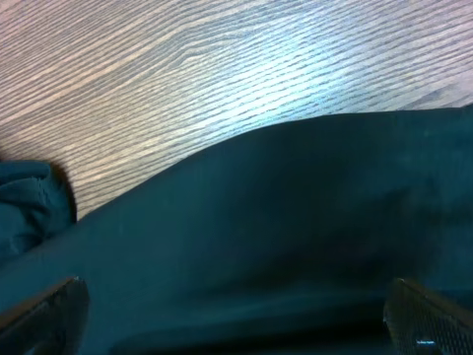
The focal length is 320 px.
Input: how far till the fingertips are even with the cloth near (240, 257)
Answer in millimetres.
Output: 115 millimetres
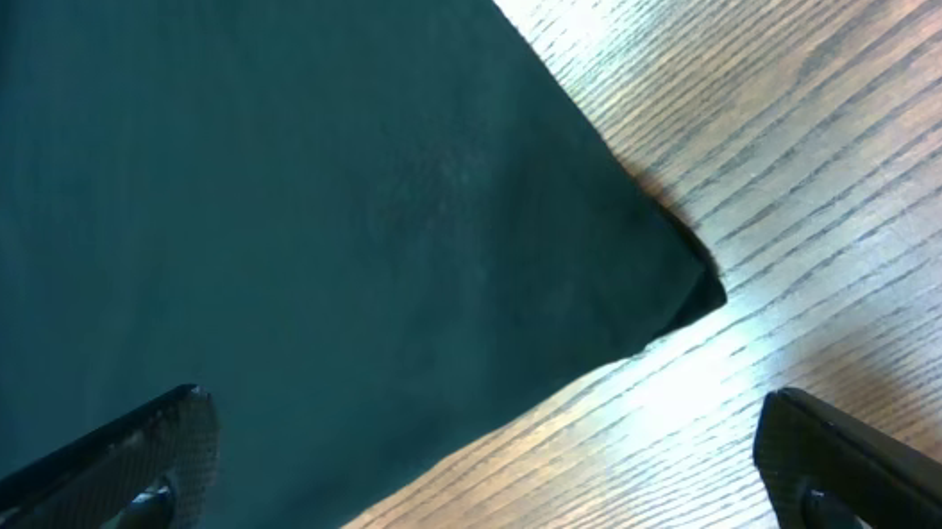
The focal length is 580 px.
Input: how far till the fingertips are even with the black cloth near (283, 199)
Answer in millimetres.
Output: 159 millimetres
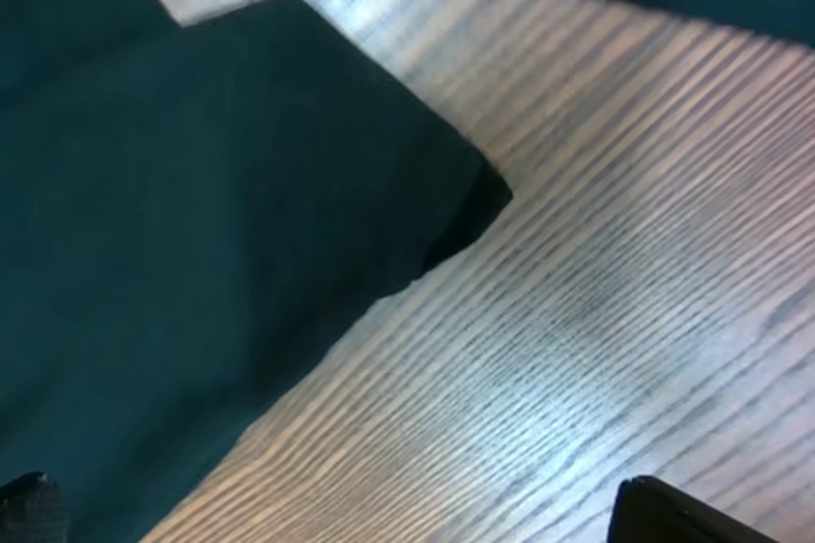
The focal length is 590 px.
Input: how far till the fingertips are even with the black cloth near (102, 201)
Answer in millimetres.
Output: 127 millimetres
